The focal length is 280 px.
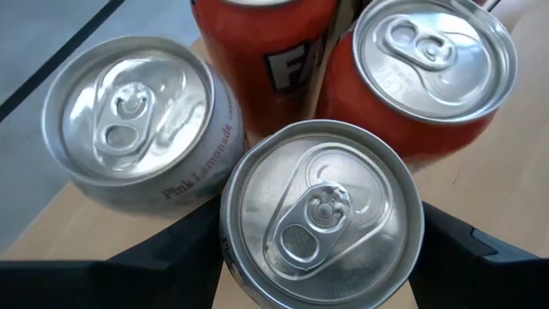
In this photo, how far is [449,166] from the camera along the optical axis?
0.356 m

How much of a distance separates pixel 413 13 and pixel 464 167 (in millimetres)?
329

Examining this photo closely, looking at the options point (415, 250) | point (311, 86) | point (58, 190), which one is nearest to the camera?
point (415, 250)

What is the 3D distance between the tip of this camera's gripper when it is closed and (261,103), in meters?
0.071

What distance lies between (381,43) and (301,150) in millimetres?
46

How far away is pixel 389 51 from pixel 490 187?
35.1 cm

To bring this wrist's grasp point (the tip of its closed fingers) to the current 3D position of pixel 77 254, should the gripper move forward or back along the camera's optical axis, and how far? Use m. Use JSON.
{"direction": "forward", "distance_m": 0.075}

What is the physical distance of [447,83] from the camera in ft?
0.298

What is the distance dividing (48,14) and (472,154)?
2.022m

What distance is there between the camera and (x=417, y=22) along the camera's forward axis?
3.75 inches

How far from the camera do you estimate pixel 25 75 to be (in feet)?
4.521

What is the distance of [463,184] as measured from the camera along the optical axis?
0.349 m

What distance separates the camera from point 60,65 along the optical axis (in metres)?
1.390

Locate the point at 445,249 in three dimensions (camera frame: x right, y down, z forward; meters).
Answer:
(0.042, 0.023, 0.068)

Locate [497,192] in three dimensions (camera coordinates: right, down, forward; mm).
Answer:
(278, 44, 345)

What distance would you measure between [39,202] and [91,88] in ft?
4.752

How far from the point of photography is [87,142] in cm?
8.9

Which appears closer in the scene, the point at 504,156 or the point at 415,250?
the point at 415,250

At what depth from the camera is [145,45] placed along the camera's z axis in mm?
100

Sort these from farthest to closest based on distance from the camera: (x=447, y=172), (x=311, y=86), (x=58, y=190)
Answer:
(x=58, y=190) > (x=447, y=172) > (x=311, y=86)

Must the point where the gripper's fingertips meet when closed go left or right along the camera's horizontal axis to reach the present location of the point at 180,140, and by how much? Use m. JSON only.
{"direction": "left", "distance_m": 0.040}

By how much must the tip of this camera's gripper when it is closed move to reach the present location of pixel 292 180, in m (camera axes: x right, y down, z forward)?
(-0.005, -0.012, -0.025)

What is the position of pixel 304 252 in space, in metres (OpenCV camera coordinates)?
(0.008, 0.027, 0.078)

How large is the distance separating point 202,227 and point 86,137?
0.051 metres

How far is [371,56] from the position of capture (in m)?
0.091

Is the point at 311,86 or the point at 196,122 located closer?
the point at 196,122

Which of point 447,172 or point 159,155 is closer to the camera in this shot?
point 159,155
